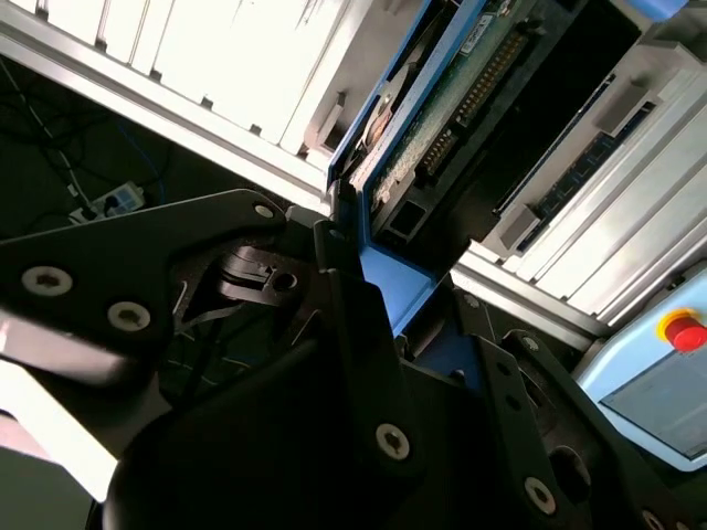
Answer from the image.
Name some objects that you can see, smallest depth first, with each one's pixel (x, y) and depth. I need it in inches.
1. blue control panel: [654, 393]; 17.0 in
2. white power strip: [129, 197]; 49.1 in

